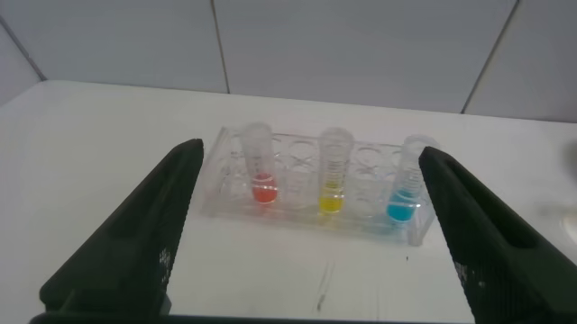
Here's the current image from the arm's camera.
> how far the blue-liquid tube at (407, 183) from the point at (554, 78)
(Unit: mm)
~329 mm
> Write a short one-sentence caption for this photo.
Three tubes of red, yellow and blue liquid stand in a clear rack on a white table.
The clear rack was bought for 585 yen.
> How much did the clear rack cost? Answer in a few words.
585 yen
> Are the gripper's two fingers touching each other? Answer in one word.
No
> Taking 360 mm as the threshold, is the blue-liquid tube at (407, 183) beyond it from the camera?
no
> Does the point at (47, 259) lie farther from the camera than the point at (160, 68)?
no
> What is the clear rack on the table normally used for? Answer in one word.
Holding
